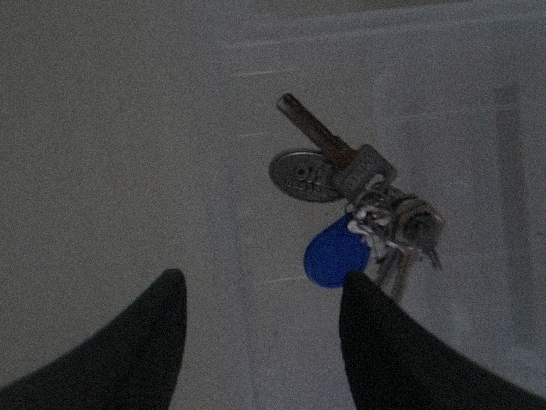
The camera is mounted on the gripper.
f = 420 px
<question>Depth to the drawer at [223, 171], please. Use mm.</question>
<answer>318 mm</answer>
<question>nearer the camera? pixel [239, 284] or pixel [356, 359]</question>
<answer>pixel [356, 359]</answer>
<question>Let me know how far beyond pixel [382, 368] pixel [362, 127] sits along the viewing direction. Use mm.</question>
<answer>256 mm</answer>
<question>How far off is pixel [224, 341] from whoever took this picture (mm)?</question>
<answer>330 mm</answer>
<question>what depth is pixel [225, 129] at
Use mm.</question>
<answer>315 mm</answer>
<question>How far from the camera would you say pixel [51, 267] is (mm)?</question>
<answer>296 mm</answer>
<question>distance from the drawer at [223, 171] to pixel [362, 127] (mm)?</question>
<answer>118 mm</answer>
